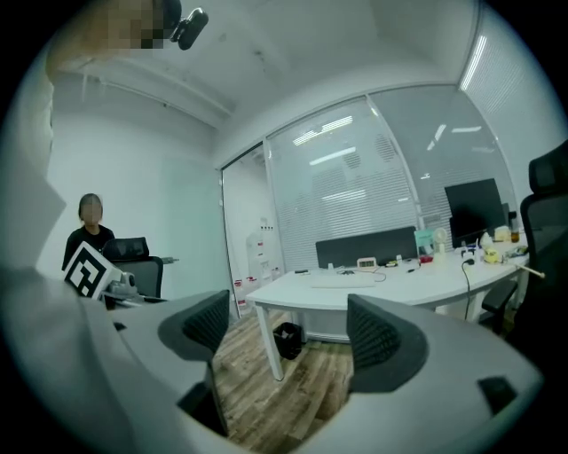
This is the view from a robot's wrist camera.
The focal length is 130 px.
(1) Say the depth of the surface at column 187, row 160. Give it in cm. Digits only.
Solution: 157.4
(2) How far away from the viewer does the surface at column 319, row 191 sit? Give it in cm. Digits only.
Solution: 119.8
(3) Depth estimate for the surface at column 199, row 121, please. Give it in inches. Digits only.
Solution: 74.0
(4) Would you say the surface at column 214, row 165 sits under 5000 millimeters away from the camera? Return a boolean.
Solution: true
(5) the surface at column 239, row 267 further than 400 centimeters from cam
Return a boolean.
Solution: false
